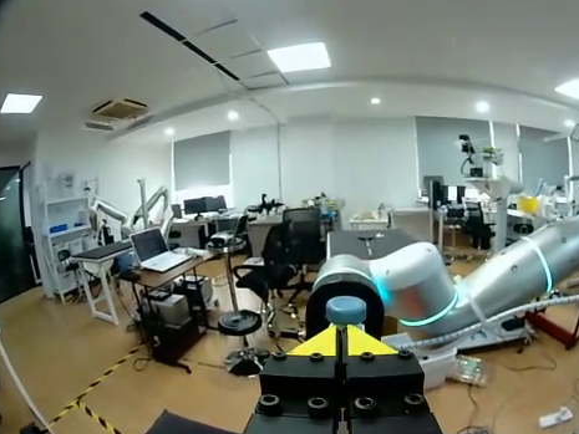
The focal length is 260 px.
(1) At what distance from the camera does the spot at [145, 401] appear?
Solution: Approx. 1.239 m
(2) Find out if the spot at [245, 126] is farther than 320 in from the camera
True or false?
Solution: False
